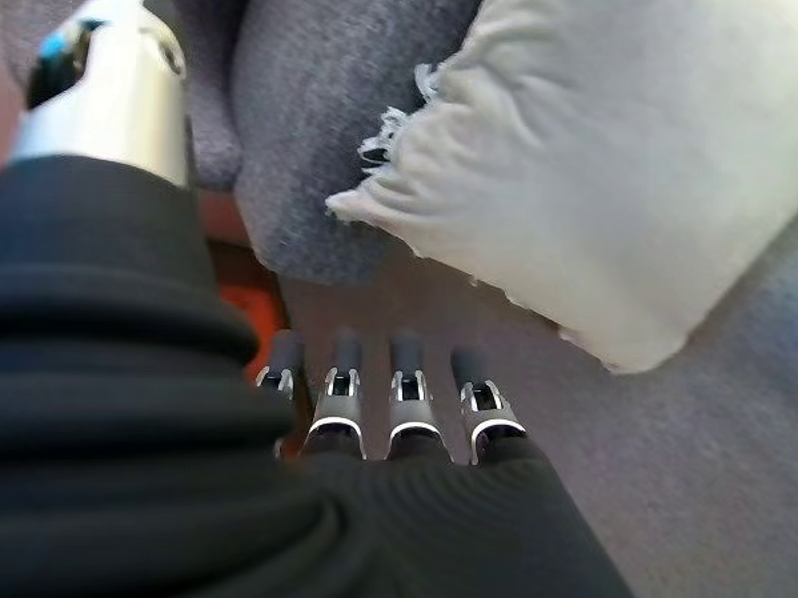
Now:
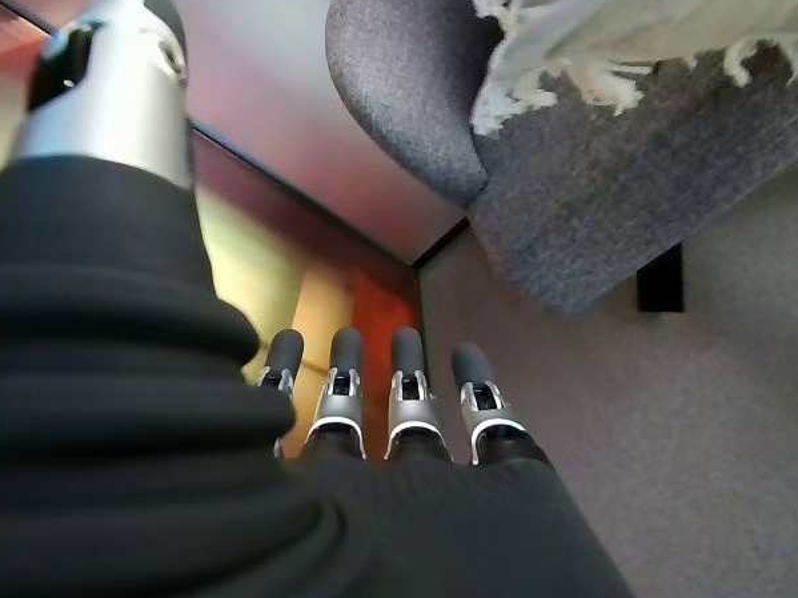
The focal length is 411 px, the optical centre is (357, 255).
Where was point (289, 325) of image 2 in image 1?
hidden
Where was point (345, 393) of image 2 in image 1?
on the gripper
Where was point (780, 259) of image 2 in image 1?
hidden
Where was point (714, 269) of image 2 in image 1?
hidden
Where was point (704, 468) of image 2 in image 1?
[531, 364]
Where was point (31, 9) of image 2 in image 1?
out of view
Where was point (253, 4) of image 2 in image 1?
out of view
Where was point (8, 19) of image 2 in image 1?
out of view
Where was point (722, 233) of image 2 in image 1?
hidden
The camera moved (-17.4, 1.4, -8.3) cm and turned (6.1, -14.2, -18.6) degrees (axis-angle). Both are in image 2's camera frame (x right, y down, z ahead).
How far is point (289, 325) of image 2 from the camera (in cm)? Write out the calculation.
Same point in image 1: hidden, so can't triangulate
Depth ≈ 100.2 cm
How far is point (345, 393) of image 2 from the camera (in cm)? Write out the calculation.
Same point in image 1: it moves with the camera, so can't triangulate
Depth ≈ 13.2 cm
